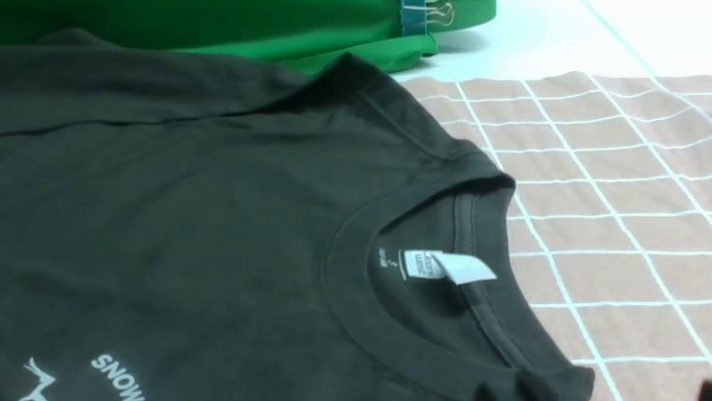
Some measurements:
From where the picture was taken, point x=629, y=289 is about 44.3 centimetres away.
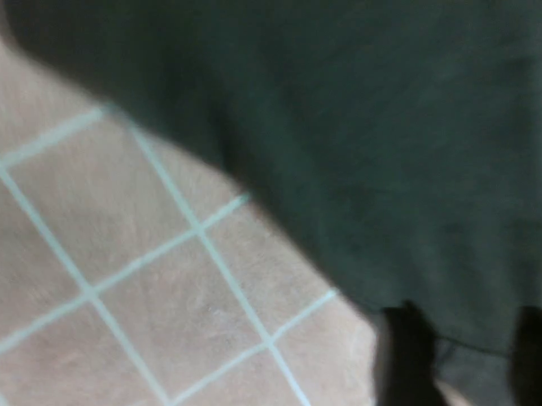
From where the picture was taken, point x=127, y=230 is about 16.5 centimetres away.
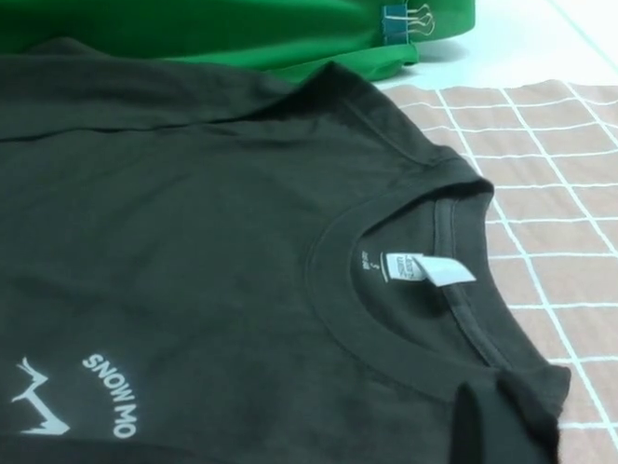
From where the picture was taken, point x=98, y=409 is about 35.6 centimetres away.
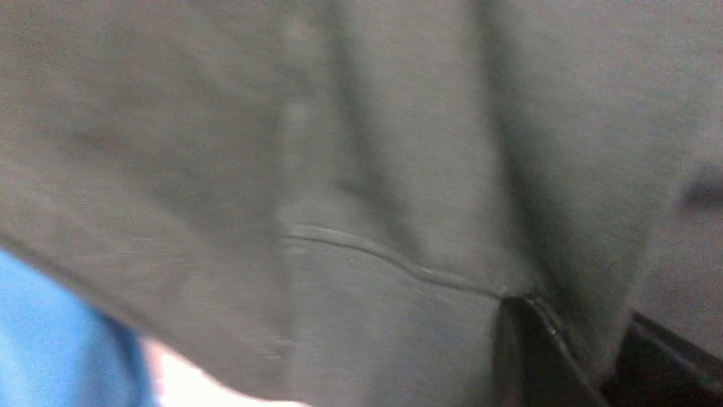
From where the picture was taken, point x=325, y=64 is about 15.1 centimetres away.
